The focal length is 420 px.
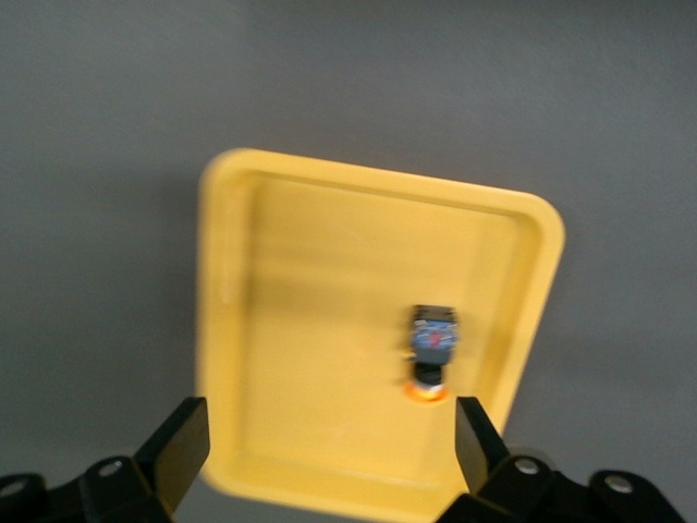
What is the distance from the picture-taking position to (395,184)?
1.000 feet

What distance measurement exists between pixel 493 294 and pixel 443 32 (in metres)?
0.202

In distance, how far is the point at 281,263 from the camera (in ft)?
1.160

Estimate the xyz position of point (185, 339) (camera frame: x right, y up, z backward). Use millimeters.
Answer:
(-153, -71, -388)

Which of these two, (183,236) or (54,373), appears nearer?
(183,236)

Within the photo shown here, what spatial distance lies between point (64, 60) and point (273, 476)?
406mm

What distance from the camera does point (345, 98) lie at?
309 millimetres

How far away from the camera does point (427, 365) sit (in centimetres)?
34.6

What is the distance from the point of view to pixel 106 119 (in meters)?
0.328

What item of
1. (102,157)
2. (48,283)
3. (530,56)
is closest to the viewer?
(530,56)

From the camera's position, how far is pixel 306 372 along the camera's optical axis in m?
0.388

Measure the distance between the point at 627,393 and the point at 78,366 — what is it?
0.514 m

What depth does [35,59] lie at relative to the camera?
0.318m

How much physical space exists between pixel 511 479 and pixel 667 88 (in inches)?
12.40

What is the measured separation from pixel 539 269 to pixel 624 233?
0.078 m

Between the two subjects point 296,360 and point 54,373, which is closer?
point 296,360

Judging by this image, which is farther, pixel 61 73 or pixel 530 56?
pixel 61 73

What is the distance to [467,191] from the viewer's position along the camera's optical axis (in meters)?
0.302

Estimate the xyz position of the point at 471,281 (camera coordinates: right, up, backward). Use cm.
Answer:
(9.8, -1.5, -34.6)

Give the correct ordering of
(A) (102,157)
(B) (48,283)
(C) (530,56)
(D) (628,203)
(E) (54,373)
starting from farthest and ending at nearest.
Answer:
(E) (54,373) > (B) (48,283) > (A) (102,157) > (D) (628,203) > (C) (530,56)

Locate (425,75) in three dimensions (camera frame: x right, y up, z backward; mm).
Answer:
(53, 134, -300)

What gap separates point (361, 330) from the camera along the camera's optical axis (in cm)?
36.9

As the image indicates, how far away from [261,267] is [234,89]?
140 mm
